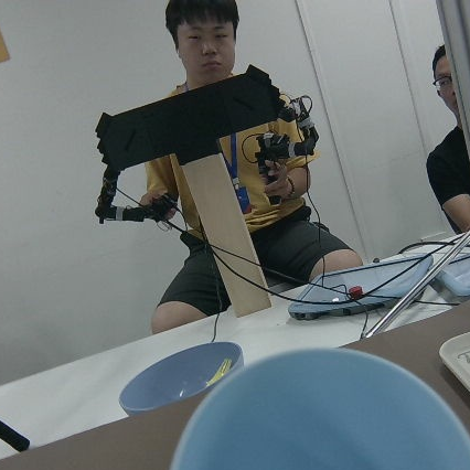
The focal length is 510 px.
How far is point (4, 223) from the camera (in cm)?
239.9
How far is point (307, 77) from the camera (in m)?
2.358
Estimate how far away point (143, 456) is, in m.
0.568
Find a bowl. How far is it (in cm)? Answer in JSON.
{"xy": [195, 369], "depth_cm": 85.7}
